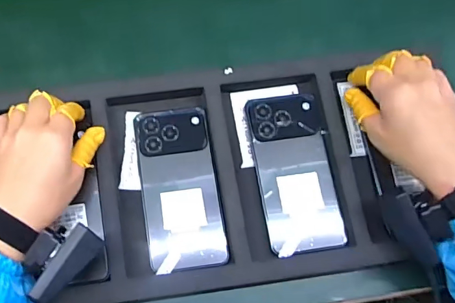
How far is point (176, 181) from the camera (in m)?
0.413
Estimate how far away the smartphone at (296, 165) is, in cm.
42.4
